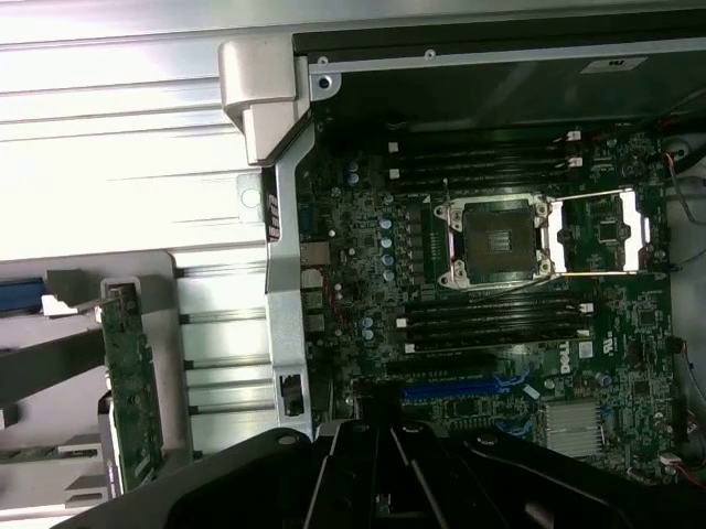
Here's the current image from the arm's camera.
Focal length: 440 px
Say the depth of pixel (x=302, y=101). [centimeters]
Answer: Approximately 20.2 centimetres.
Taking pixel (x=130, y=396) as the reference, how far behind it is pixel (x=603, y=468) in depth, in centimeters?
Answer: Approximately 5.3 centimetres.
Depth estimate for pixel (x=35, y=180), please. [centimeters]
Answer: Approximately 36.4 centimetres.
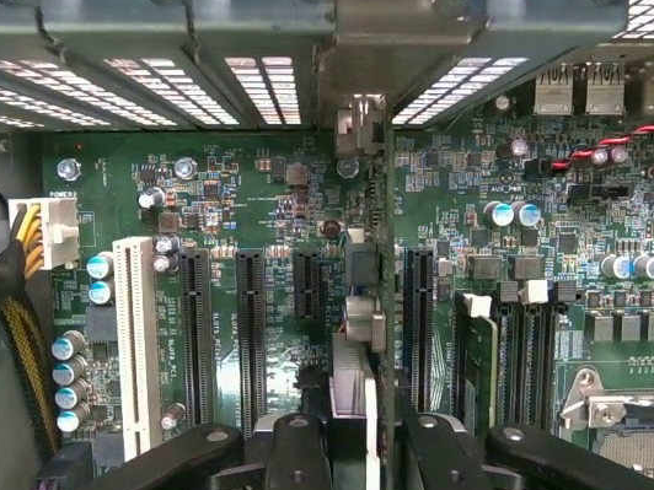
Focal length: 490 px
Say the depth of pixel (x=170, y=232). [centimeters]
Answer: Approximately 17.6 centimetres.
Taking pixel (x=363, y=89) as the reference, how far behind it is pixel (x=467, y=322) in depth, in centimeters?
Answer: Approximately 6.7 centimetres.
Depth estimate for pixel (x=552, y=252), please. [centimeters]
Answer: Approximately 18.1 centimetres.
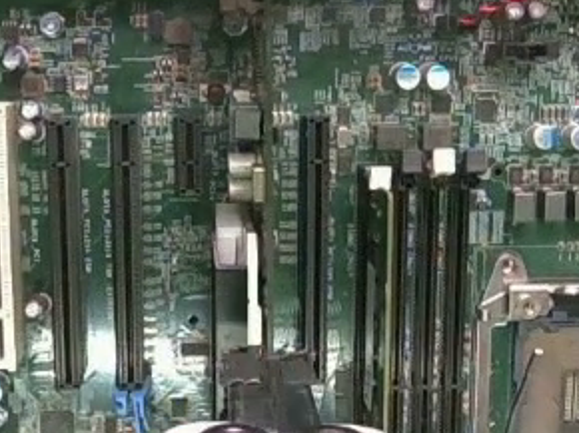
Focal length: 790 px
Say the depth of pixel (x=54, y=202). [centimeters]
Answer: Approximately 24.7 centimetres.
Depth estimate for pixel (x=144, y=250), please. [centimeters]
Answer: Approximately 26.0 centimetres.
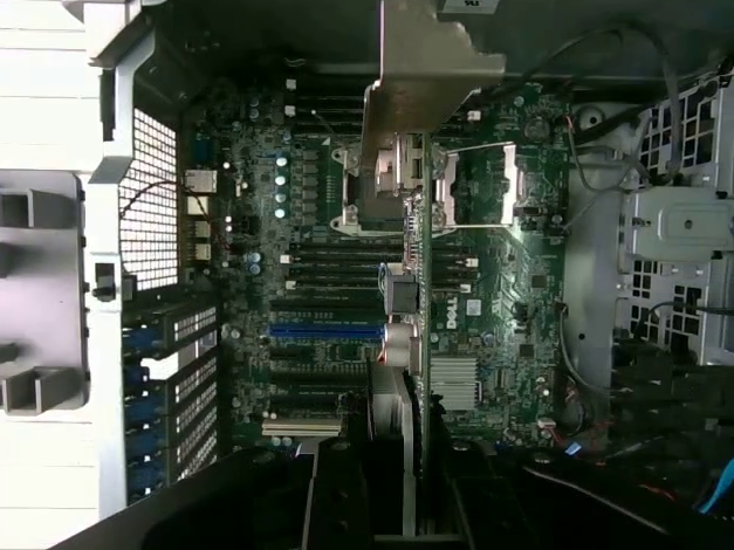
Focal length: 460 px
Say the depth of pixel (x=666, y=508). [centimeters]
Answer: Approximately 8.2 centimetres.
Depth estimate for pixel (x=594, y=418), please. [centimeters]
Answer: Approximately 38.6 centimetres.
